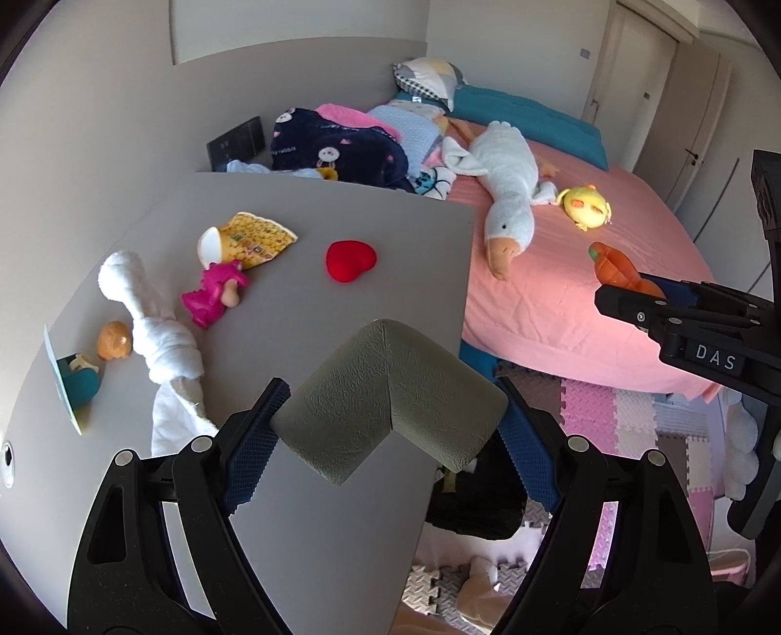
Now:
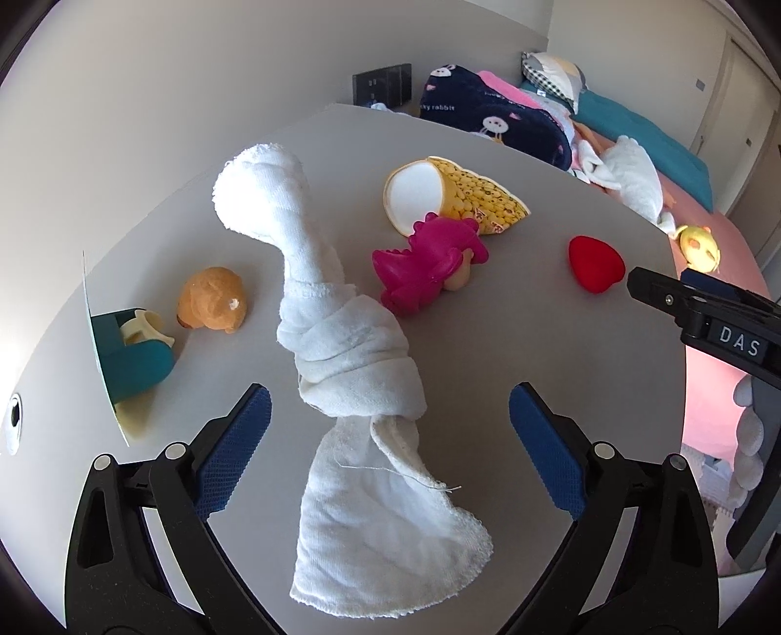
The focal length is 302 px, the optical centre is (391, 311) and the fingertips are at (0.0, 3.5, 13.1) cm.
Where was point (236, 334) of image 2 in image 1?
[128, 358]
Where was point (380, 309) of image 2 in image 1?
[177, 327]
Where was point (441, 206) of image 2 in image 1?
[221, 255]
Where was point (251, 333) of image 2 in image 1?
[136, 356]
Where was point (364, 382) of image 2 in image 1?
[164, 360]
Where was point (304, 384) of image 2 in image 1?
[148, 370]
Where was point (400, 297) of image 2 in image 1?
[196, 317]
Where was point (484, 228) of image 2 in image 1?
[256, 260]
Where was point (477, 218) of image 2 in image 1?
[249, 255]
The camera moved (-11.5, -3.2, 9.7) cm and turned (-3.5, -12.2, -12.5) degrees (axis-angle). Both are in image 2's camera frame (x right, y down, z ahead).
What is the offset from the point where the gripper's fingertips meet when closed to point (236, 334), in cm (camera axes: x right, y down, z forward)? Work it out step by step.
Match in image 1: (128, 358)
Lens distortion: too large to triangulate
Estimated depth ≈ 15.4 cm
Right of the camera ≈ -8.8 cm
Down from the camera ≈ 1.3 cm
From the fingertips = (right, down, depth) − fingertips = (-8.8, 1.3, 15.4) − (0.0, 3.5, 13.1) = (-8.8, -2.2, 2.3) cm
Between the fingers? no
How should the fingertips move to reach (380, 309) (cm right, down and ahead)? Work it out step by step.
Match in image 1: (177, 327)
Lens distortion: too large to triangulate
Estimated depth ≈ 12.3 cm
Right of the camera = (x − centre x) × depth / focal length = (380 − 391) × 12.3 / 302 = -0.4 cm
Down from the camera = (y − centre y) × depth / focal length = (309 − 311) × 12.3 / 302 = -0.1 cm
From the fingertips = (right, down, depth) − fingertips = (-0.4, -0.1, 12.3) − (0.0, 3.5, 13.1) = (-0.4, -3.6, -0.8) cm
Between the fingers? no
